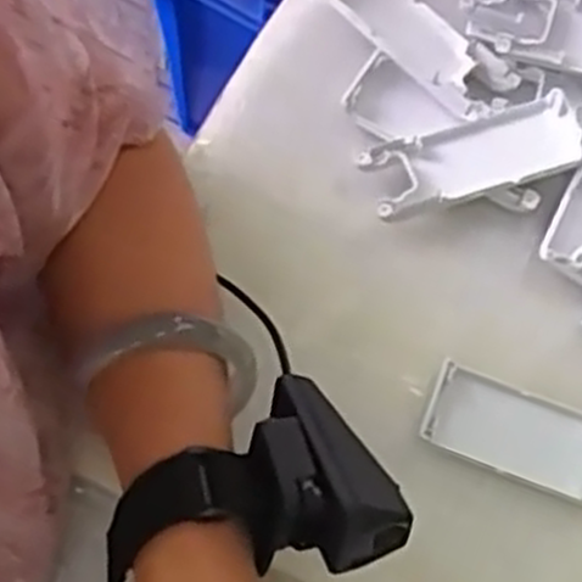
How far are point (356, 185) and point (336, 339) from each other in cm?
7.9

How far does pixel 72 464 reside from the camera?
0.40 m

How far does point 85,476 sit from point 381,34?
0.835 feet

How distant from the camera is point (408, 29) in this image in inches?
19.05

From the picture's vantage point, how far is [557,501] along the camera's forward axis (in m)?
0.41

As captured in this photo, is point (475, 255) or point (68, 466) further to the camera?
point (475, 255)

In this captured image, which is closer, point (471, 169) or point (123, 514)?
point (123, 514)

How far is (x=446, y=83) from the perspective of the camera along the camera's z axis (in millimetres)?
470

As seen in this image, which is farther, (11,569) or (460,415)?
(460,415)

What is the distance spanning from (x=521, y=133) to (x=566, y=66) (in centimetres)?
4.7

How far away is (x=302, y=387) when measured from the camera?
354 mm

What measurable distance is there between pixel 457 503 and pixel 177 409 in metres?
0.14

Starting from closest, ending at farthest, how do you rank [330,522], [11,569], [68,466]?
1. [330,522]
2. [11,569]
3. [68,466]

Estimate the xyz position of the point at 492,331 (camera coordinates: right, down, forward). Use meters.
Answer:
(0.091, 0.019, 0.436)

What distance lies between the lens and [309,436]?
329 mm

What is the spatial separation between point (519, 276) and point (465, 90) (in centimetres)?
9.5

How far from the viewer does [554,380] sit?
0.43 meters

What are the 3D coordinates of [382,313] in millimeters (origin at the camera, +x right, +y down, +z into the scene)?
(42, 10, 439)

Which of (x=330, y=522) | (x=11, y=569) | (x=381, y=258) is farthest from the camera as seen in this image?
(x=381, y=258)

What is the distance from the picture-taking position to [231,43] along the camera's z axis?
0.60 meters

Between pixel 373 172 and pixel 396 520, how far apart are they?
195 millimetres

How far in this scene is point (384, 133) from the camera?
0.47 m

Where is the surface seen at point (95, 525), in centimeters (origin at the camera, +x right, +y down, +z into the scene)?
(-8.3, 10.0, 40.1)
